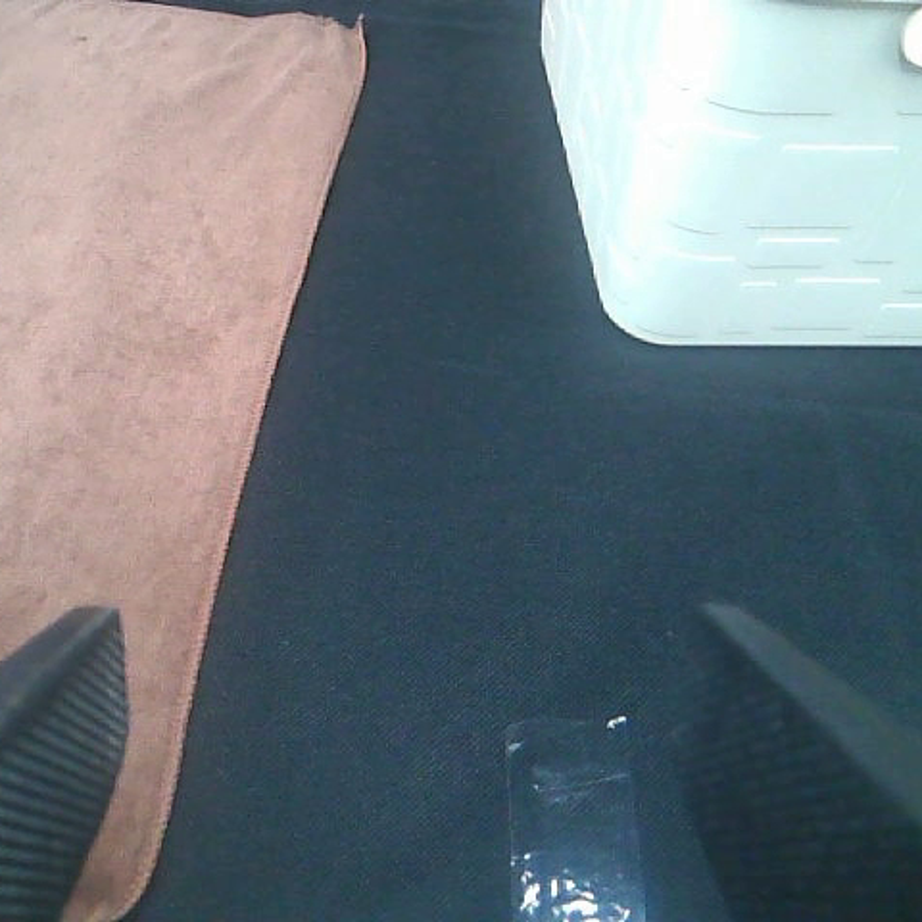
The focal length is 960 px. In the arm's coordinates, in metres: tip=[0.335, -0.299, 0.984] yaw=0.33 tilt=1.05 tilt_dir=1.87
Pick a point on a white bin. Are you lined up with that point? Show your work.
White bin: pixel (788, 183)
Going straight down, the gripper lands: below the picture
Gap right in the picture ≈ 0.176 m
Gap up in the picture ≈ 0.282 m
Picture right, in the arm's axes = (cos(yaw), sin(yaw)) = (cos(0.33), sin(0.33)) = (0.946, 0.324)
Picture up, in the arm's axes = (-sin(yaw), cos(yaw)) = (-0.324, 0.946)
Move = gap right * picture right + gap up * picture up = 0.176 * (0.946, 0.324) + 0.282 * (-0.324, 0.946) = (0.075, 0.324) m
New position = tip + move = (0.335, -0.299) + (0.075, 0.324) = (0.410, 0.025) m
Length of the move = sqrt(0.075^2 + 0.324^2) = 0.333 m
Lined up (within 0.02 m)? 0.333 >= 0.02, so no
